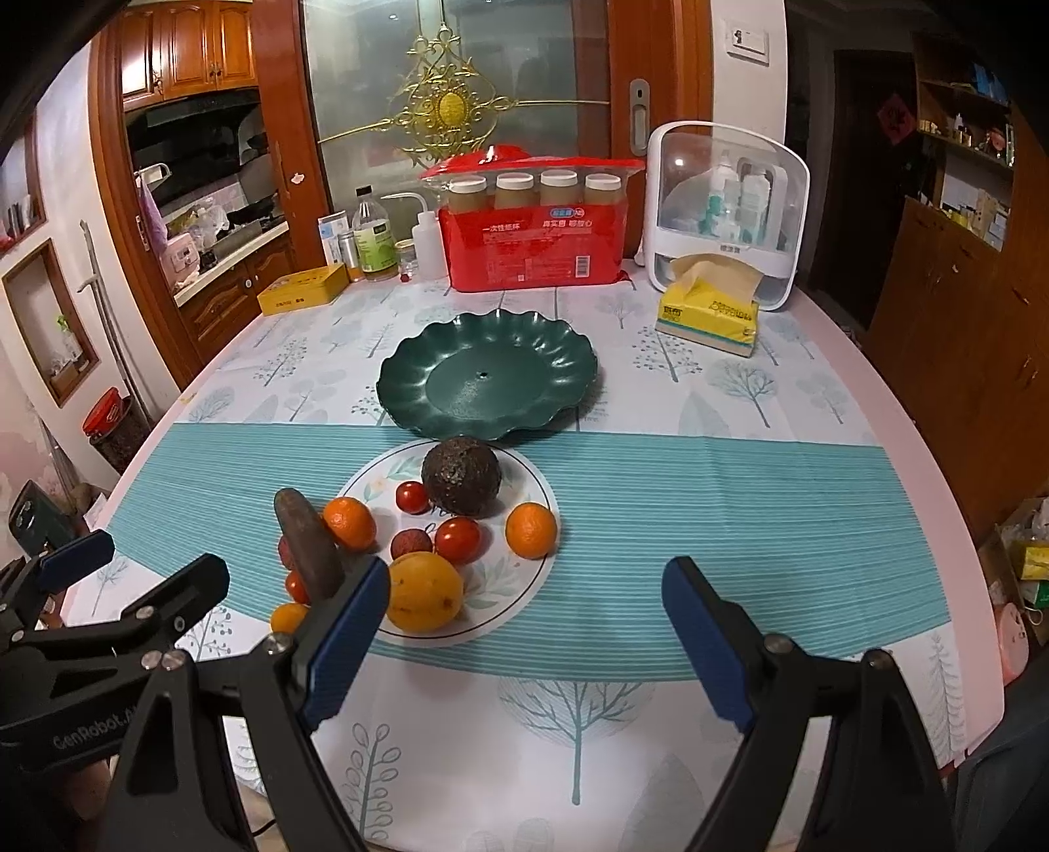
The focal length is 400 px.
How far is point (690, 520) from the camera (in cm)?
30.3
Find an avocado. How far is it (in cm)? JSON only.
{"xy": [460, 468], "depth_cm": 28.8}
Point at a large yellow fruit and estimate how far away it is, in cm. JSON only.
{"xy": [424, 580], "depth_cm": 23.0}
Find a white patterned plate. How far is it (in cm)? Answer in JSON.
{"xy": [500, 580], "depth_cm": 27.8}
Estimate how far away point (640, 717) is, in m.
0.203
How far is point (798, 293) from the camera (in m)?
0.616
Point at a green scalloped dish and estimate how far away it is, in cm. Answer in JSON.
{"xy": [486, 377], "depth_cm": 43.7}
